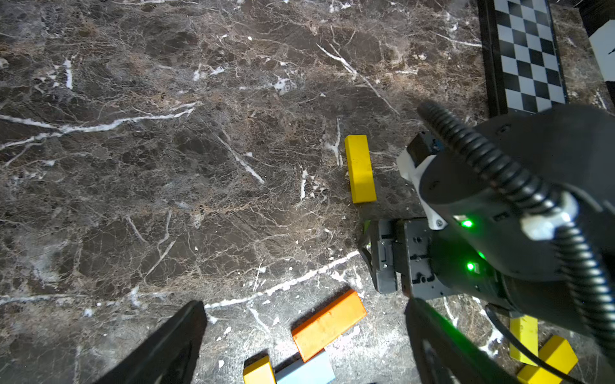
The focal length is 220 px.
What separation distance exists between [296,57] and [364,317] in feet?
1.181

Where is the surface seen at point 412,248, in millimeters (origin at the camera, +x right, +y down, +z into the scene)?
(98, 52, 193)

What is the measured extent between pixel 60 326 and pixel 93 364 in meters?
0.049

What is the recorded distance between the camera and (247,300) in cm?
25.2

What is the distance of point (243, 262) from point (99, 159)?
8.05 inches

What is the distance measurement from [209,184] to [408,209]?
0.278 m

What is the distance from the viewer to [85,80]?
0.271 metres

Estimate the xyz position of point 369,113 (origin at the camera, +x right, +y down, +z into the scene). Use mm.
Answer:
(104, -107, 337)

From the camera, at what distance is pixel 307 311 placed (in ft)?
0.860

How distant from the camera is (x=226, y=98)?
299mm

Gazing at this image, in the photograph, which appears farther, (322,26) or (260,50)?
(322,26)

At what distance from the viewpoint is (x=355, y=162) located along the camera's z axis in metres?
0.299

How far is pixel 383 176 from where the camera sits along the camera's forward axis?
31.9 centimetres

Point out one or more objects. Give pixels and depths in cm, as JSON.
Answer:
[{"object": "long orange block", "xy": [328, 324], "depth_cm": 25.0}]

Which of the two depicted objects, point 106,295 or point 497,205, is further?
point 106,295

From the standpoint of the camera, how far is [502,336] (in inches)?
11.83

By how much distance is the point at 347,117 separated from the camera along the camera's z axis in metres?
0.328
